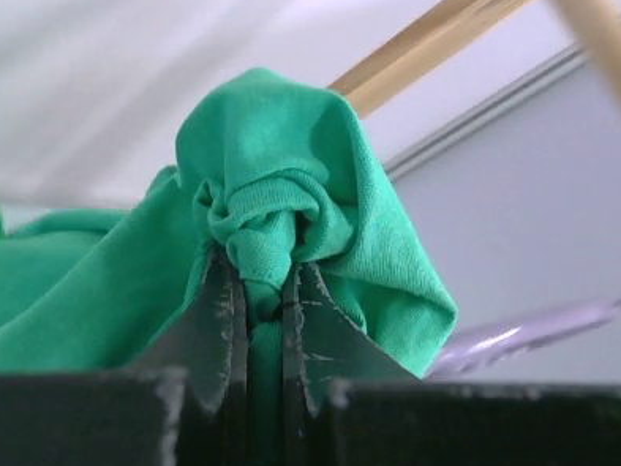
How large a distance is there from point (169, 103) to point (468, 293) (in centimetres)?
57.9

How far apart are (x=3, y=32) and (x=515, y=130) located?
757 millimetres

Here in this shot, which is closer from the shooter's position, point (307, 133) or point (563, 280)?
point (307, 133)

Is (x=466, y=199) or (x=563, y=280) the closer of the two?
(x=563, y=280)

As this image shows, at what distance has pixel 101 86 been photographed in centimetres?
58.7

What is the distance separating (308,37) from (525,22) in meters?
0.33

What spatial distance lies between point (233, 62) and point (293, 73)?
0.09 metres

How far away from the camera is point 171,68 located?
0.60 metres

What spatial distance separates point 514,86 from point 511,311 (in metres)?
0.35

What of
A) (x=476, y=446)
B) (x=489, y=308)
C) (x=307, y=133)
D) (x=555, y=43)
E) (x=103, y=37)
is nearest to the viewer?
(x=476, y=446)

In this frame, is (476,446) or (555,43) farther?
(555,43)

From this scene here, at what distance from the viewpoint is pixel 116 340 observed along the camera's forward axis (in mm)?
153

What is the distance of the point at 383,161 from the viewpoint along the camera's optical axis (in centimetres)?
106.2

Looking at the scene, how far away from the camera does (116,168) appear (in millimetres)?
742

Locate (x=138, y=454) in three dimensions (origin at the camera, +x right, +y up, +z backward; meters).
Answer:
(-0.009, -0.012, -0.034)

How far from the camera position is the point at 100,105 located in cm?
61.3

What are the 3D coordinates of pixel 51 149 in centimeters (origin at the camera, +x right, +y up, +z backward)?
(-28.2, 9.1, -65.1)

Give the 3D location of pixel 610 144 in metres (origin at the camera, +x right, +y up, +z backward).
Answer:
(0.428, 0.128, -0.895)

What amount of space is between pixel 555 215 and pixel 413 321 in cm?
85.6

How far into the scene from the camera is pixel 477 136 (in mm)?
1006

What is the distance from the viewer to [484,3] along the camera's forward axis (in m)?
0.42

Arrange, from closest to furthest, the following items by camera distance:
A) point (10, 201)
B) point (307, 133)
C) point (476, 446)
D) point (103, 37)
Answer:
point (476, 446), point (307, 133), point (103, 37), point (10, 201)

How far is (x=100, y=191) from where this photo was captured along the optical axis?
0.78 m
